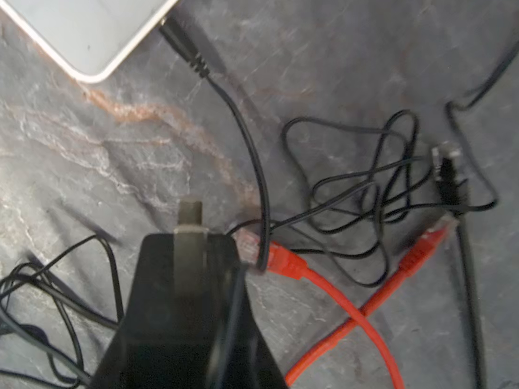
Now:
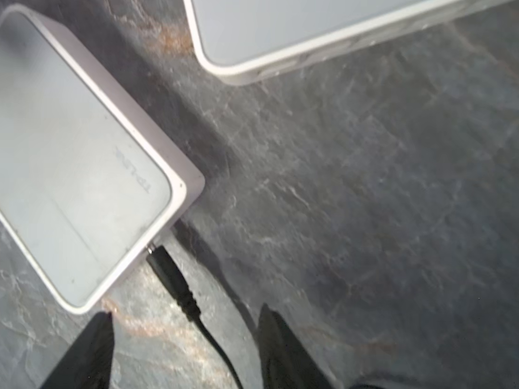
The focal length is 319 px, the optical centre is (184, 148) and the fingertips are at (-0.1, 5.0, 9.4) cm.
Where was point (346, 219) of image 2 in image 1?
[298, 5]
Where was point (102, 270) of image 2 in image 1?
[124, 33]
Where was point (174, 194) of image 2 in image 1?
out of view
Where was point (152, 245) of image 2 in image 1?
[170, 12]
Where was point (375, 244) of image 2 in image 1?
[312, 24]
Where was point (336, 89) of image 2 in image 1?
out of view
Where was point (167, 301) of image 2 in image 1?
[162, 81]
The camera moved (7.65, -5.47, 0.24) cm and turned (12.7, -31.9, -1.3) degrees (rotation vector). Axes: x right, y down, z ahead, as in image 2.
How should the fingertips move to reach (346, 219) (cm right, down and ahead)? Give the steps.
In image 1: (298, 5)
Lens distortion: small
Without the rotation = (298, 5) rotated by (-12.7, 31.9, 1.3) degrees = (561, 44)
Disparity in x = 561 - 346 = 215 px
Pixels from centre = 561 - 184 = 377 px
Depth = (focal length * move right - pixels from centre * move ahead) / disparity = (319 * 7.65 - 377 * 0.24) / 215 = (2440.35 - 90.48) / 215 = 2349.87 / 215 = 10.9 cm
Right of the camera = (x - centre x) * depth / focal length = (346 - 184) * 10.9 / 319 = 5.5 cm
Down from the camera = (y - centre y) * depth / focal length = (219 - 148) * 10.9 / 319 = 2.4 cm
Offset = (right, down, depth) - fingertips = (5.5, 2.4, 10.9) - (-0.1, 5.0, 9.4) = (5.6, -2.6, 1.5) cm
Between the fingers? no
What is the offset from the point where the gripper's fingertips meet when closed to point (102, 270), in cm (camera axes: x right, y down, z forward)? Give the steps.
In image 1: (124, 33)
Lens distortion: small
Without the rotation = (124, 33) rotated by (-12.7, 31.9, 1.3) degrees = (309, 106)
Disparity in x = 309 - 102 = 207 px
Pixels from centre = 309 - 184 = 125 px
Depth = (focal length * move right - pixels from centre * move ahead) / disparity = (319 * 7.65 - 125 * 0.24) / 207 = (2440.35 - 30) / 207 = 2410.35 / 207 = 11.6 cm
Right of the camera ~ -3.0 cm
Down from the camera ~ 4.2 cm
Offset = (right, down, depth) - fingertips = (-3.0, 4.2, 11.6) - (-0.1, 5.0, 9.4) = (-2.9, -0.8, 2.2) cm
Between the fingers? no
